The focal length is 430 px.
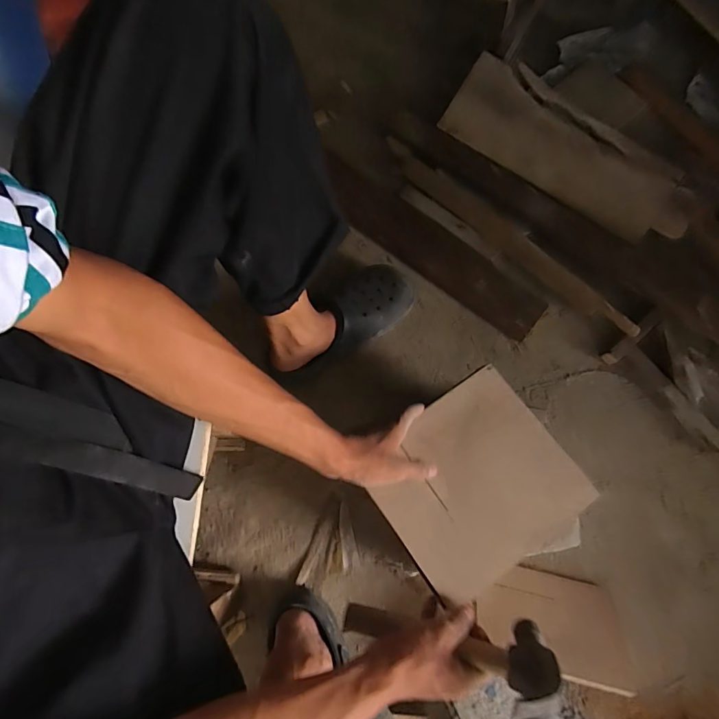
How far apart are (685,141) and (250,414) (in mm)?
927

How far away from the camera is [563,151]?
0.764 meters

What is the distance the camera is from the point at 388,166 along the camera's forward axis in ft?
2.560

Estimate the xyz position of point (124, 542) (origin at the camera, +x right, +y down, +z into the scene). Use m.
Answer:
(-0.189, 0.147, 0.344)

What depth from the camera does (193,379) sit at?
1.099 feet

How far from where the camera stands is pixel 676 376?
67.7 centimetres

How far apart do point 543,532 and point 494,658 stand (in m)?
0.140

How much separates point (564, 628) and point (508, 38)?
98.4 cm

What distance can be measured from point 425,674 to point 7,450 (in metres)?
0.388

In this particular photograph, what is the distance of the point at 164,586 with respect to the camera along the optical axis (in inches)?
14.22

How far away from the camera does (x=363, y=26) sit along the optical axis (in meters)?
0.931

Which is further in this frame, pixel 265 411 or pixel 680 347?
pixel 680 347

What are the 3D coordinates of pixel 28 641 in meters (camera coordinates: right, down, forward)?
(-0.223, 0.190, 0.288)

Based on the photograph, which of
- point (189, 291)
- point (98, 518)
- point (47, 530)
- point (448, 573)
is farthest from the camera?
point (448, 573)

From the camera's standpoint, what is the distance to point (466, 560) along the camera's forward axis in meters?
0.479

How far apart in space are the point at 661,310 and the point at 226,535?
80.3cm

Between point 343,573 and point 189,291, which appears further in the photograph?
point 343,573

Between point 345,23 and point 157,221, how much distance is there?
89.5 centimetres

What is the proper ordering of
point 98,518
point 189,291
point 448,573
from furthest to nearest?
point 448,573 → point 189,291 → point 98,518

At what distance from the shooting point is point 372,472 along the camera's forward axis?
0.433m

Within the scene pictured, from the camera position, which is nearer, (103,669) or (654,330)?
(103,669)

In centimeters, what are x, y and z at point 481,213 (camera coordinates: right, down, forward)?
(21.4, -25.6, 74.9)

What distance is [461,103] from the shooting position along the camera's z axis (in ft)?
2.530
